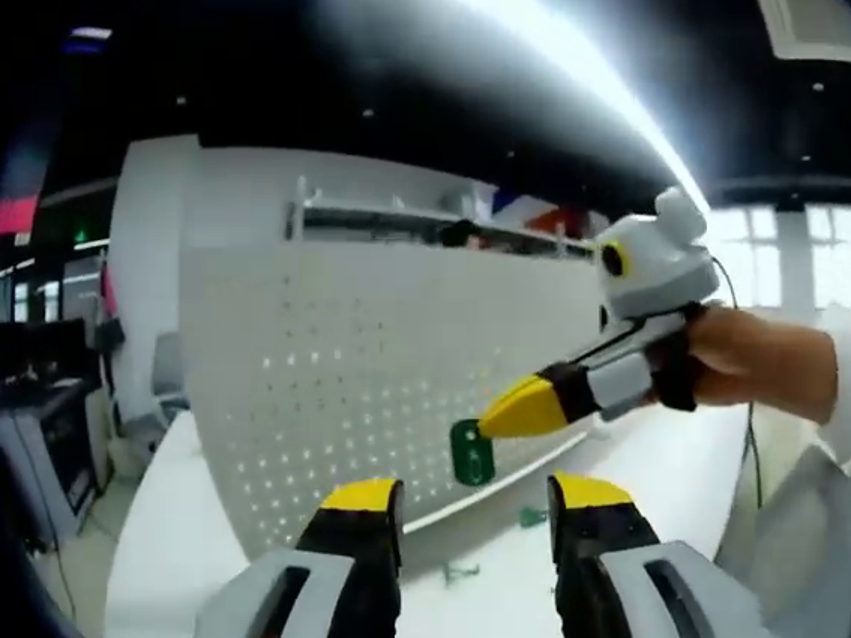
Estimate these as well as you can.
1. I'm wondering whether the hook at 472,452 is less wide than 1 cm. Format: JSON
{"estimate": false}
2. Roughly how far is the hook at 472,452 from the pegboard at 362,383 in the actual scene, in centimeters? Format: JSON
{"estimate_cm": 20.7}
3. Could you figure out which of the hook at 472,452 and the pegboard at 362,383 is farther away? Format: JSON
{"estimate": "pegboard"}
